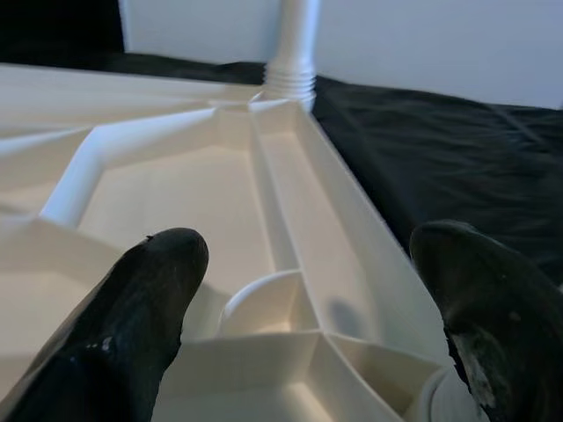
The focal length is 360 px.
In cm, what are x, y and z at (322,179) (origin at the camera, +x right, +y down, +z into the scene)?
(3.2, -2.1, 27.5)

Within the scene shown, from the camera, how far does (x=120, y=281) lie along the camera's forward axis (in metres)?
0.066

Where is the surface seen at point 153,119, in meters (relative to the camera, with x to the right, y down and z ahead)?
(-0.096, -0.067, 0.268)

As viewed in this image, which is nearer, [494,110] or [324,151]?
[324,151]

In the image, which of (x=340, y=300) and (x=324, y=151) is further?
(x=324, y=151)

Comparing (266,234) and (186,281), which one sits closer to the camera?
(186,281)

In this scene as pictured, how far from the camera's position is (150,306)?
2.69 inches

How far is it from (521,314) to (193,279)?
0.075 meters

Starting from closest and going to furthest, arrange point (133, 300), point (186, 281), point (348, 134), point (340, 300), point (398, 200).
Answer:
point (133, 300) → point (186, 281) → point (340, 300) → point (398, 200) → point (348, 134)

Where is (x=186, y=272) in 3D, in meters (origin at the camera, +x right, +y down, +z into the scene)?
(-0.024, 0.017, 0.090)

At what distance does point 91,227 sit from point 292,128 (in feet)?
0.699

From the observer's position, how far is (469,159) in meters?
0.387

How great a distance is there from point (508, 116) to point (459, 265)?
59.2 centimetres

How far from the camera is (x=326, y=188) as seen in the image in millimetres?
265

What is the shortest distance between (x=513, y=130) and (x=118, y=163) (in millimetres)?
520

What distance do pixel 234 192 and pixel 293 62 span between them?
0.199 meters

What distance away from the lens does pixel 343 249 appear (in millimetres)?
211

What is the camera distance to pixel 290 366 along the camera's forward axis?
11.6 centimetres

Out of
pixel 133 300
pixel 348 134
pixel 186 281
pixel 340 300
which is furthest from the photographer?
pixel 348 134

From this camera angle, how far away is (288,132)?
35.0 centimetres

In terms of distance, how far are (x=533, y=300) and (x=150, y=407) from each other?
0.074 m

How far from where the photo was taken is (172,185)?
0.790 feet

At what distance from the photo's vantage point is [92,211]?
209mm
